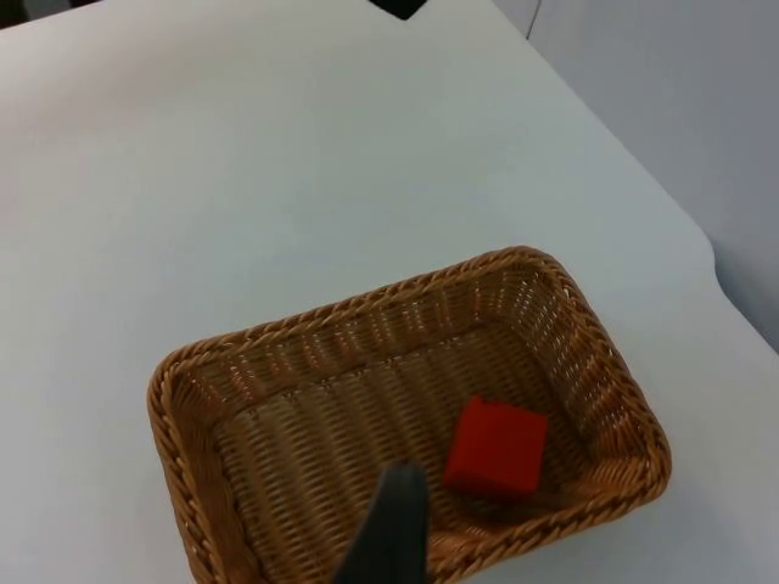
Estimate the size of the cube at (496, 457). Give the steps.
True size ~ 5.9 cm
Opposite edges: (486, 496), (511, 406)
Apparent size = sqrt((511 - 486)**2 + (496 - 406)**2) = 93 px
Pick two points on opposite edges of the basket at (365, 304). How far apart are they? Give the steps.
True size ~ 29.6 cm
Opposite edges: (174, 509), (628, 369)
Apparent size = sqrt((628 - 174)**2 + (509 - 369)**2) = 475 px
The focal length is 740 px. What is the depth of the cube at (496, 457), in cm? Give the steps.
Depth = focal length * true size / apparent size = 740 * 5.9 / 93 = 46.9 cm
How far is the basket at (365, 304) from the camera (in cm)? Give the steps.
Depth = focal length * true size / apparent size = 740 * 29.6 / 475 = 46.1 cm
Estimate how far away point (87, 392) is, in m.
0.505
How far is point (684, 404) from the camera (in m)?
0.560
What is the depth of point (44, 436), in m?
0.488
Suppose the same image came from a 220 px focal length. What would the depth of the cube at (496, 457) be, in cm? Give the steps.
Depth = focal length * true size / apparent size = 220 * 5.9 / 93 = 14.0 cm
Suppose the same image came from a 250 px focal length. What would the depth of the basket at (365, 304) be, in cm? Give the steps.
Depth = focal length * true size / apparent size = 250 * 29.6 / 475 = 15.6 cm
